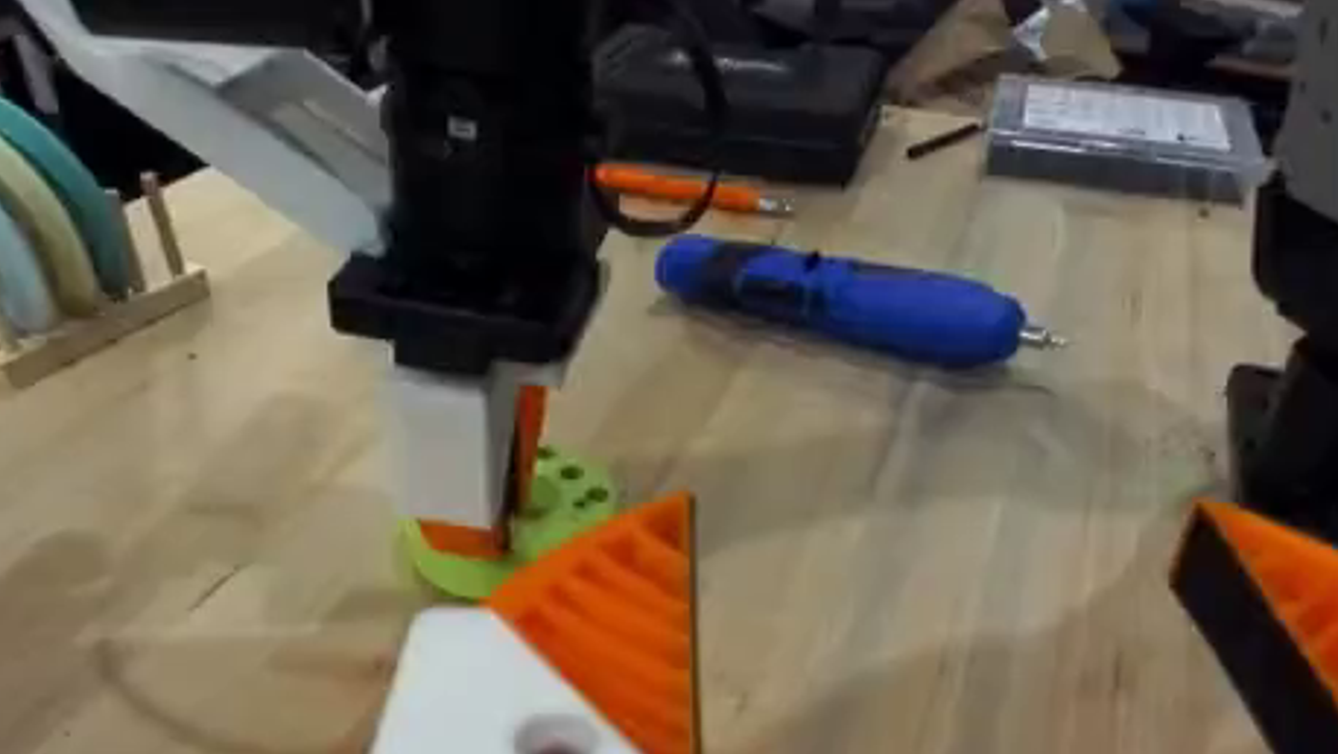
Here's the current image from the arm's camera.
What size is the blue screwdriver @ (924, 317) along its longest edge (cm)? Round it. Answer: about 23 cm
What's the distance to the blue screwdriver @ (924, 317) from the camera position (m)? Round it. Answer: about 0.55 m
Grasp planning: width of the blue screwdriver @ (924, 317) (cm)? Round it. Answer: about 4 cm
